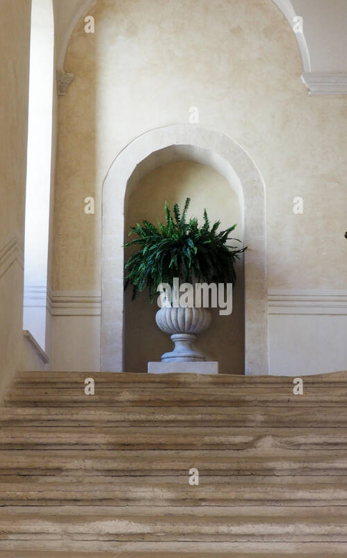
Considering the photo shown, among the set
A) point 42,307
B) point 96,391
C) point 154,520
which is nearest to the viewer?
point 154,520

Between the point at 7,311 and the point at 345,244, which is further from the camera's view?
the point at 345,244

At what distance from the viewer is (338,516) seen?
458cm

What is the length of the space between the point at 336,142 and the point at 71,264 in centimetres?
338

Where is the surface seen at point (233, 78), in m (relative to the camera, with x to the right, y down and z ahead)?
(0.72, -2.36, 10.88)

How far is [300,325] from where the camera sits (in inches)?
410

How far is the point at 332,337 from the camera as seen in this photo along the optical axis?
1041 centimetres

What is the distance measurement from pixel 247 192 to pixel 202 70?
1.55 meters

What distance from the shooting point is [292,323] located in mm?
10427

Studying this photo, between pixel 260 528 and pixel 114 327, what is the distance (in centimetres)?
604

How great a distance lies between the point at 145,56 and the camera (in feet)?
35.7

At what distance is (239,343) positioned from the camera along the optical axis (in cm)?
1080

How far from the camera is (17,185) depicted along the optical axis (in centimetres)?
687

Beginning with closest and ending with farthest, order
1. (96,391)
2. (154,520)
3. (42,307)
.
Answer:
(154,520) → (96,391) → (42,307)

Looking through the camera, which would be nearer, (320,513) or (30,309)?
(320,513)

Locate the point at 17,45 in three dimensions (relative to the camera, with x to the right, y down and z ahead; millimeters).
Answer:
(-1163, -1733, 6905)

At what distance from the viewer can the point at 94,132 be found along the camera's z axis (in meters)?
10.8

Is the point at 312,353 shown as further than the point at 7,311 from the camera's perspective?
Yes

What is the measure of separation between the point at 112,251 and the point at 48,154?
1329mm

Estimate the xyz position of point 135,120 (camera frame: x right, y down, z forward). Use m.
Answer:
(-0.44, -1.85, 10.77)

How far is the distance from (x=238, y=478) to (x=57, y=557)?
47.8 inches

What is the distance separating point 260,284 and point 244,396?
4585 mm

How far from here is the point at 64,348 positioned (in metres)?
10.3
